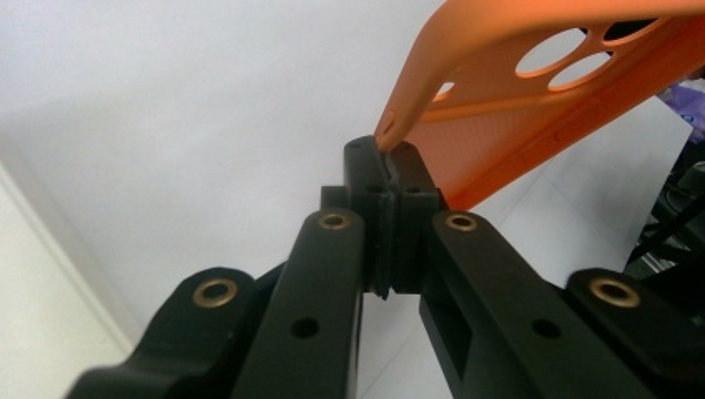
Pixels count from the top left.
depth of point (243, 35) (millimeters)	288
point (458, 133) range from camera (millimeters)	137
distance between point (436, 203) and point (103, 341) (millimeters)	188
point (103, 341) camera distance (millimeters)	181
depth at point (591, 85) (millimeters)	129
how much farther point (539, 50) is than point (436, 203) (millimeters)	322
